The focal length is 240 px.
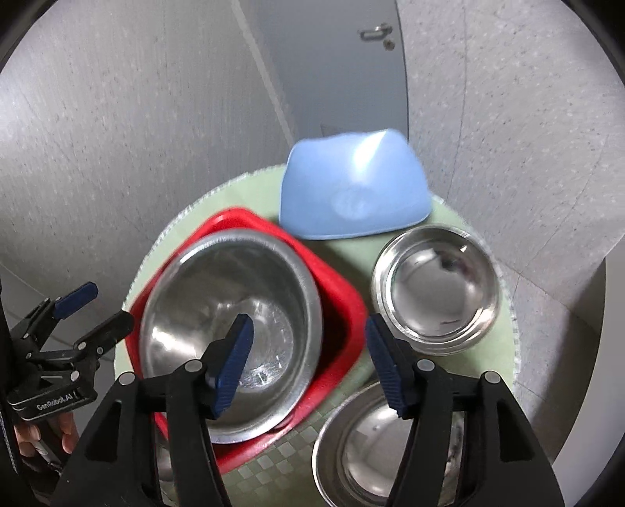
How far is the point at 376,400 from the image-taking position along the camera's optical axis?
0.146 m

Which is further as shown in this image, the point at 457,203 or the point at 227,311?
the point at 457,203

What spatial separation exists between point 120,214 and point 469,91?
1.670 meters

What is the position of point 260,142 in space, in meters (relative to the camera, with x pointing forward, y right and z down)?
(1.447, -0.318, -0.759)

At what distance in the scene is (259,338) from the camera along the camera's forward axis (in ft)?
0.818

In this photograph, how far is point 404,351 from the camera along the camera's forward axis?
8.2 centimetres

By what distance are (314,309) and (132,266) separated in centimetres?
146.3

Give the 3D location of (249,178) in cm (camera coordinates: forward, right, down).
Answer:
(40.5, -10.6, -14.2)

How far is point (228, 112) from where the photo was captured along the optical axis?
116.2 centimetres

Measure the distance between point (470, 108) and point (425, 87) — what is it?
190 millimetres

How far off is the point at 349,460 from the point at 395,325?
11.9cm

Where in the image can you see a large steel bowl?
[202,309]

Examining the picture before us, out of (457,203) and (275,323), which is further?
(457,203)

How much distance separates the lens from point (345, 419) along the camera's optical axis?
0.478ft

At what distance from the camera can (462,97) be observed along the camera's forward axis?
1.939ft

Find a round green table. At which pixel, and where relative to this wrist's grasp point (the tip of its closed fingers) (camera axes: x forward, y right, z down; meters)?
(441, 218), offset (0.141, 0.167, -0.086)

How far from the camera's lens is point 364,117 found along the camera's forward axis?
3.518 ft

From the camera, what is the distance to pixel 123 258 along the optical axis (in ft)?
3.620

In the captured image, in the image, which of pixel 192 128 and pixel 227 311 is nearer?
pixel 227 311

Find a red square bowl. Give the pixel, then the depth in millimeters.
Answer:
(336,296), 183 millimeters

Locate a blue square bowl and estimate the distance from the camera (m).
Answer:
(351, 190), 0.327 m
